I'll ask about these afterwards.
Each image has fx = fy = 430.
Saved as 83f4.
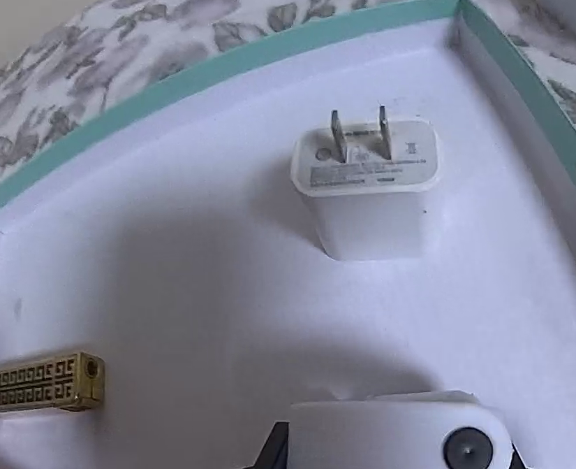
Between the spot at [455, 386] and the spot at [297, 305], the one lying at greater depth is the spot at [297, 305].
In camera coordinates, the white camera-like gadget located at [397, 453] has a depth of 70 mm.
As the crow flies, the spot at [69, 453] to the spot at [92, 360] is 43 mm.
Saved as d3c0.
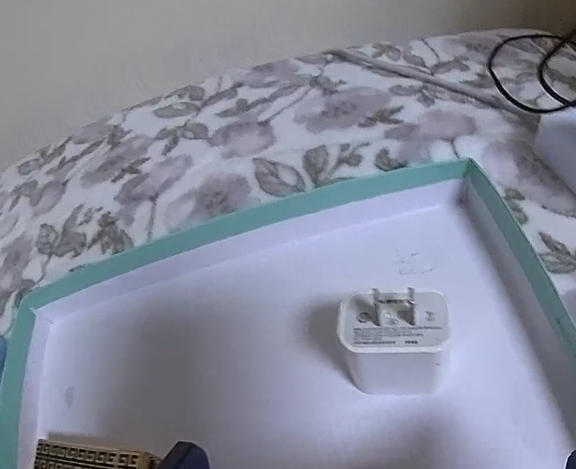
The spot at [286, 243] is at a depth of 243 mm.
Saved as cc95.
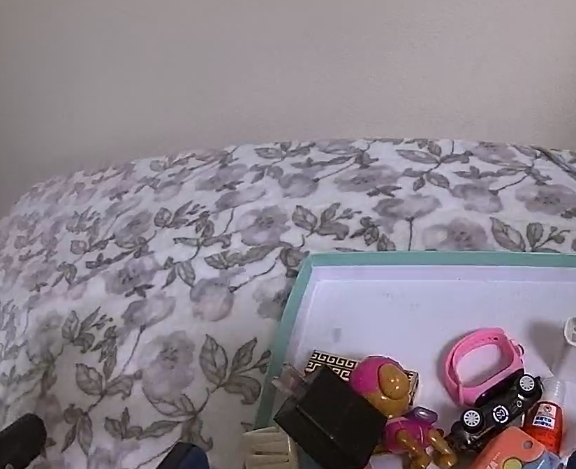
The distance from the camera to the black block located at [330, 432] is 199 mm.
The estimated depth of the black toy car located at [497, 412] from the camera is 212 mm.
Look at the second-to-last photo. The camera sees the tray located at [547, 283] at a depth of 156 mm.
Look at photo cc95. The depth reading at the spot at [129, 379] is 356 mm.
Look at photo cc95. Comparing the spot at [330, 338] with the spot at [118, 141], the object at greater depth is the spot at [118, 141].
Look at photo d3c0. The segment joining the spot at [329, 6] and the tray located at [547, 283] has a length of 382 mm.
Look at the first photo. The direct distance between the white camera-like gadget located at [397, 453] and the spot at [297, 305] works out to 79 mm.
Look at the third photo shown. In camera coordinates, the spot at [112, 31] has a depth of 652 mm.
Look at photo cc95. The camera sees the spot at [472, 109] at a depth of 535 mm.
